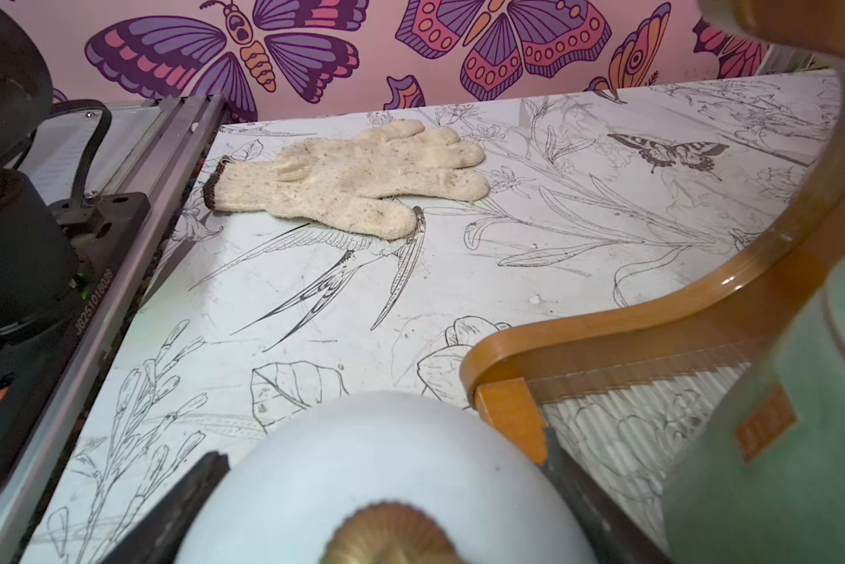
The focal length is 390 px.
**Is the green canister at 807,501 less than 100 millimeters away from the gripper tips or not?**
Yes

